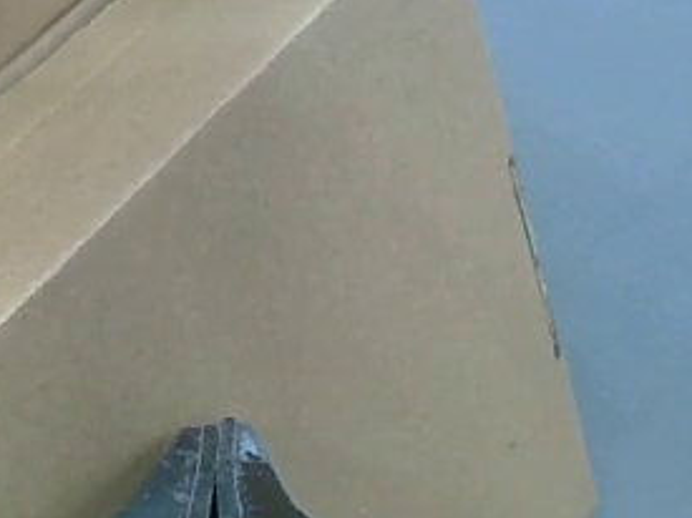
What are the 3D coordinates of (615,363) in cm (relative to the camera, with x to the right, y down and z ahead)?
(9.1, 3.6, 34.9)

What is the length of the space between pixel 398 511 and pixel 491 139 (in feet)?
0.272

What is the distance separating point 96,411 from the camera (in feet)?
0.426

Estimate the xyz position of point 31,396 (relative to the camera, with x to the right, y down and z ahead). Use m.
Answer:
(-0.040, 0.017, 0.121)

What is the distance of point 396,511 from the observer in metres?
0.203

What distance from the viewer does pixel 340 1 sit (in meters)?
0.171

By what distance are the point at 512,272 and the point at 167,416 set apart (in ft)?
0.391

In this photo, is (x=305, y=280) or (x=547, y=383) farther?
(x=547, y=383)

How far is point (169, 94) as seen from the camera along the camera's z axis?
0.154m

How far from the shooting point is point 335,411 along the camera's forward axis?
0.179m

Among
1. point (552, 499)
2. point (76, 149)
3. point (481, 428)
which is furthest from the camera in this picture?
point (552, 499)

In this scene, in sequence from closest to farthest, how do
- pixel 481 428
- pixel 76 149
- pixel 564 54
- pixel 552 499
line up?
1. pixel 76 149
2. pixel 481 428
3. pixel 552 499
4. pixel 564 54

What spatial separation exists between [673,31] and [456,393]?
33.9 centimetres

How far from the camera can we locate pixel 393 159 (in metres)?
0.189

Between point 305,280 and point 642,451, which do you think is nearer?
point 305,280

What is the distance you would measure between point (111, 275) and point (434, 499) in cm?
11.2

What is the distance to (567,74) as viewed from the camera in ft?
1.588

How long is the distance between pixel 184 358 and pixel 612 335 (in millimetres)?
245

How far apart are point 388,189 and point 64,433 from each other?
8.5cm

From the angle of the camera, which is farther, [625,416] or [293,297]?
[625,416]

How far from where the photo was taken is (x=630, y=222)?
15.83 inches

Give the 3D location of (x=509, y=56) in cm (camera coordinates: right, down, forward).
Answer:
(7.8, -9.8, 50.1)

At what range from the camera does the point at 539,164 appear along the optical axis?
435mm
